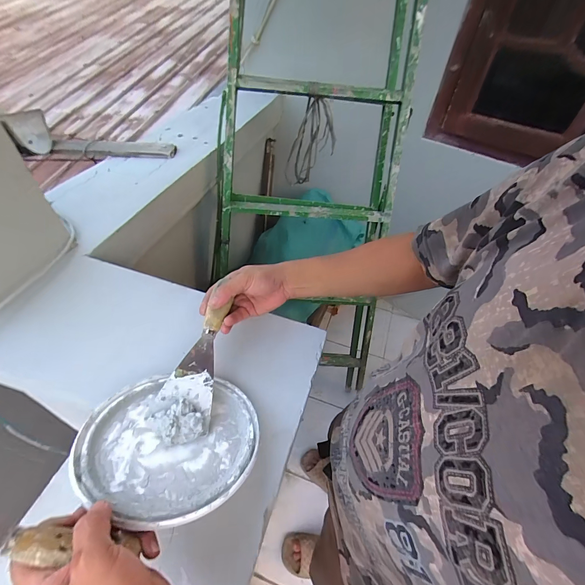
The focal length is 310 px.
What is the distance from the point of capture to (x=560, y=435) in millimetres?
150

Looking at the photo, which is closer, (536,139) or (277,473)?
(277,473)

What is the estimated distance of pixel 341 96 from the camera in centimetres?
76.7

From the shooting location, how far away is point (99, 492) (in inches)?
10.46

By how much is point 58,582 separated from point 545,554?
0.28 m

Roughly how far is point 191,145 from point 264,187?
23.26 inches

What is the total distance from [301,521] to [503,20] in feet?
5.61

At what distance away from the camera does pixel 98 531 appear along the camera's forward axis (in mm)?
219

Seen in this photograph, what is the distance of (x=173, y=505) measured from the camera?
0.27 meters

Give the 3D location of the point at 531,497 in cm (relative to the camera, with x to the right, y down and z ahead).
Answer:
(11.6, 10.0, 15.1)

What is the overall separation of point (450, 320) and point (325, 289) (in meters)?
0.22

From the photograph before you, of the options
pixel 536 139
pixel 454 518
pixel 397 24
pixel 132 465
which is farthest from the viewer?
pixel 536 139

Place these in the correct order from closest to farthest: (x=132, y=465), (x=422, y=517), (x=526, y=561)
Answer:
(x=526, y=561) < (x=422, y=517) < (x=132, y=465)

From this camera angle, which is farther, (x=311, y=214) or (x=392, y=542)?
(x=311, y=214)

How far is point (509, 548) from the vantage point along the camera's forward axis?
157 mm

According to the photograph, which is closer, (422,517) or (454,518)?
(454,518)

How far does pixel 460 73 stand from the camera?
3.384ft

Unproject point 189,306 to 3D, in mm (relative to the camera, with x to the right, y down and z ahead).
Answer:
(-172, 24, 520)

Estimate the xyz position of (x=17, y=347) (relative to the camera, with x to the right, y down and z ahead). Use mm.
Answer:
(-405, 81, 457)

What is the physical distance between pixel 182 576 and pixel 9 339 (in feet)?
1.31

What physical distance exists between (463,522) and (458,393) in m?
0.08

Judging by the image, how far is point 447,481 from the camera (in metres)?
0.20

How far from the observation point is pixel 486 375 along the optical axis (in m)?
0.20
